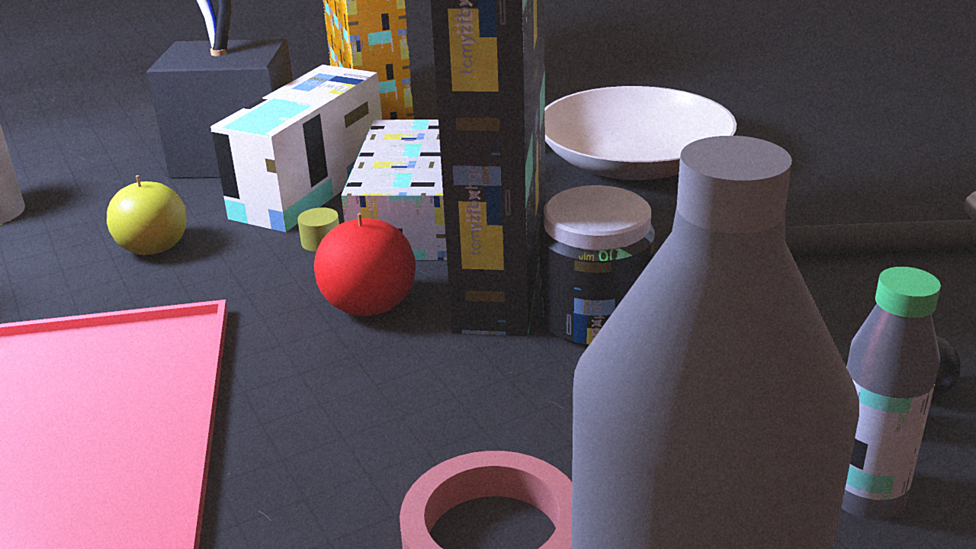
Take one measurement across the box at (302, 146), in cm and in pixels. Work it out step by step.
Real size ≈ 11.0 cm
Edge pixels: (273, 92), (331, 197)
Apparent size = √((331 - 273)² + (197 - 92)²) = 120 px
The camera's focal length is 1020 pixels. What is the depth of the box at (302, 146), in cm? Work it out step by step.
Depth = focal length · real size / apparent size = 1020 · 11.0 / 120 = 93.5 cm
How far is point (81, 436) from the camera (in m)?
0.67
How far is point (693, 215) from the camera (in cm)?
28.0
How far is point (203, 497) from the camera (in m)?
0.62
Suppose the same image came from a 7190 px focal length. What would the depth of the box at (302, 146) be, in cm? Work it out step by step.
Depth = focal length · real size / apparent size = 7190 · 11.0 / 120 = 659.1 cm
